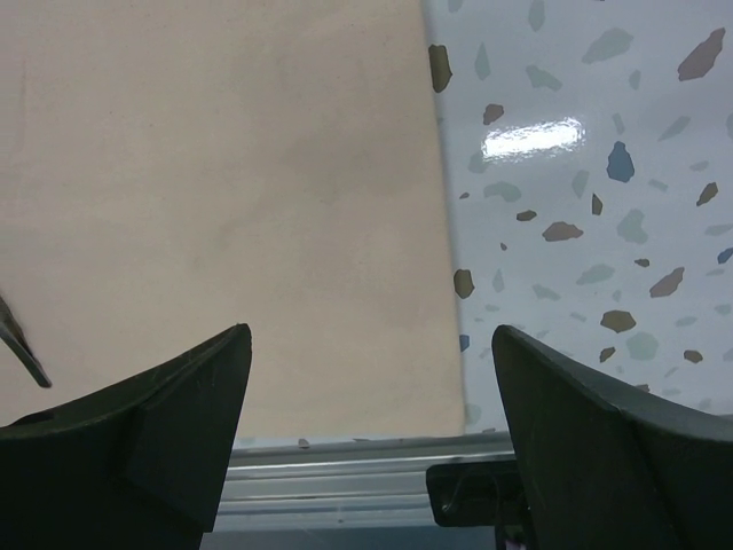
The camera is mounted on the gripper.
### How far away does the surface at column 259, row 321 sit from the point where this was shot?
291 mm.

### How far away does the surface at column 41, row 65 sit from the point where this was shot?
219 mm.

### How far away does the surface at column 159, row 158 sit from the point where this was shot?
239 mm.

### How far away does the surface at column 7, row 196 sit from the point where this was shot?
257 mm.

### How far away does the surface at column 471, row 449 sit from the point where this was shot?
346 mm.

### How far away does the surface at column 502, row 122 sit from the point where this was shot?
220 mm.

